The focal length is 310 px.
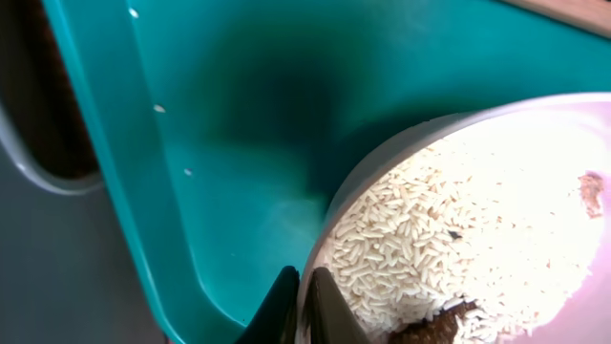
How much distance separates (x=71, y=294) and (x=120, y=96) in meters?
0.07

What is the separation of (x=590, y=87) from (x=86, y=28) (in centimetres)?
15.4

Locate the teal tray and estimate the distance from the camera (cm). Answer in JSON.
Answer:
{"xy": [239, 143], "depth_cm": 11.0}

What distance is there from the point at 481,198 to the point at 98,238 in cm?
13.0

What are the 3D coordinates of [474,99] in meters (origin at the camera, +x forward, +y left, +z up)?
(0.099, -0.055, 0.023)

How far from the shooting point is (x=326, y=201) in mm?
117

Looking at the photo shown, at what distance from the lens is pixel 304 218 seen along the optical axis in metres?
0.12

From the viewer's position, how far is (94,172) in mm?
107

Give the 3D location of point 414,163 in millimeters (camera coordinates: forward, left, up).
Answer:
(94, -34, 2)

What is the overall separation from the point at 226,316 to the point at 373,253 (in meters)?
0.08

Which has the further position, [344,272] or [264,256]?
[264,256]

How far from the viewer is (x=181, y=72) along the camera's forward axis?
0.10 metres

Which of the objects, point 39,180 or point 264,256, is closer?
point 39,180

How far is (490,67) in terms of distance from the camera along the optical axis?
9.5cm

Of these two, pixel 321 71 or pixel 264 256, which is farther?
pixel 264 256

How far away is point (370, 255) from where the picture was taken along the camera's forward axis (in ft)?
0.33

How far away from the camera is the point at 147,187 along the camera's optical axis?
0.11 metres

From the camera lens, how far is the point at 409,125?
104mm
